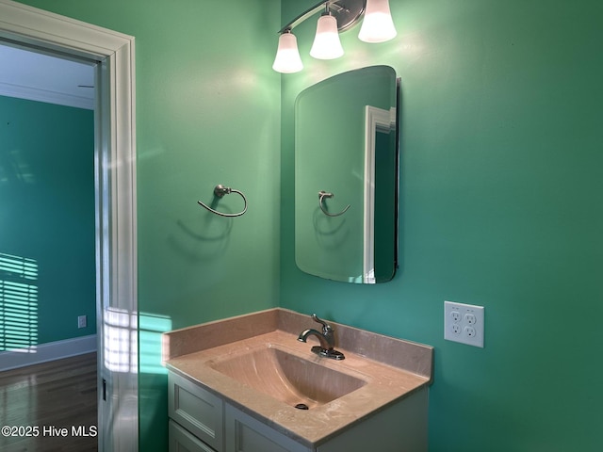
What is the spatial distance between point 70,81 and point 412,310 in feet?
10.9

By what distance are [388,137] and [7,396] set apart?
3186 millimetres

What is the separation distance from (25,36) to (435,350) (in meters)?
1.55

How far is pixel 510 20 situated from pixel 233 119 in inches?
40.4

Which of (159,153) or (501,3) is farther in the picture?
(159,153)

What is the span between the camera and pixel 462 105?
1.20 m

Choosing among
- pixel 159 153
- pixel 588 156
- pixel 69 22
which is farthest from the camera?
pixel 159 153

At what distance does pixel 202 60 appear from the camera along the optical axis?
1.55 meters

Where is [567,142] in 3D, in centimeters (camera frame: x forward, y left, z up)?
(100, -67, 21)

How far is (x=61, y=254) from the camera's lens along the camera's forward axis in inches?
143

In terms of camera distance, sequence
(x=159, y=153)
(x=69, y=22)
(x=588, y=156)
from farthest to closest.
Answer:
(x=159, y=153), (x=69, y=22), (x=588, y=156)

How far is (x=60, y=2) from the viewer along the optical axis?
122 centimetres

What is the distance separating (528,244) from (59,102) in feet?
12.9

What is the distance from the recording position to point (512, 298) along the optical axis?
111cm

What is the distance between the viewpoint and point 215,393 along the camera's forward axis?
1215mm

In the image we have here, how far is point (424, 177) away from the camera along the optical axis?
1303mm

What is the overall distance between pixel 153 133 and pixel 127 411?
968 millimetres

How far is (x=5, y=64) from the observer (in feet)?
9.52

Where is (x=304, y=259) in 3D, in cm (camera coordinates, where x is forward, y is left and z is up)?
(170, -1, -14)

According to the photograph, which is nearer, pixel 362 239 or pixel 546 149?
pixel 546 149

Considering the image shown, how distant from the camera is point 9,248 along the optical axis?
3352mm

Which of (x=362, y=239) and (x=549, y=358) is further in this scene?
(x=362, y=239)

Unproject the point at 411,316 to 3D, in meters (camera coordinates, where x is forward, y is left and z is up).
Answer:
(1.35, -0.37, -0.31)
